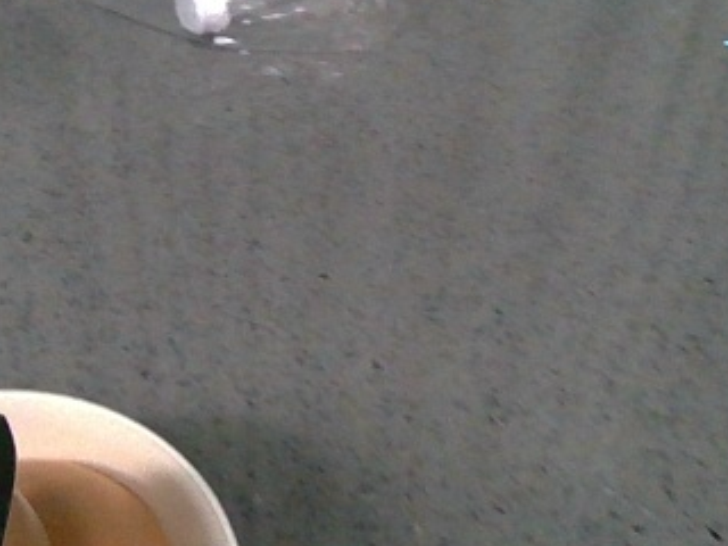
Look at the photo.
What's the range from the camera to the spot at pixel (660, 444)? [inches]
About 11.1 inches.
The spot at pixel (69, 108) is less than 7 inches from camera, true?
no
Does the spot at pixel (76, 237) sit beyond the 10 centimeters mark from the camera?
yes
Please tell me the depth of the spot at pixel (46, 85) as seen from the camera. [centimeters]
It's roughly 39.5 centimeters from the lens.
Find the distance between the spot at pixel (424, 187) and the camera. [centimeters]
Close to 36.4 centimeters.
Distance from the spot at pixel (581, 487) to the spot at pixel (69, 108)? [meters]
Roughly 0.261 meters in a straight line.
